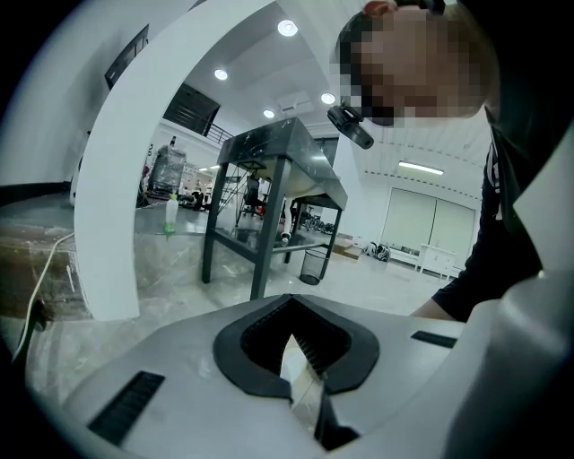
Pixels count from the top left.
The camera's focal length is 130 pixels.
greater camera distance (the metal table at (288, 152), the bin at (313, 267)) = bin
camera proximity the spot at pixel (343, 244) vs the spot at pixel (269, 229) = spot at pixel (269, 229)
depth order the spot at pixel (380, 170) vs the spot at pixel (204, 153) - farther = spot at pixel (204, 153)
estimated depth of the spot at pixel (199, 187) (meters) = 4.74
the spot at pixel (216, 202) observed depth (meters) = 0.69
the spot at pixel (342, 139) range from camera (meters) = 5.02
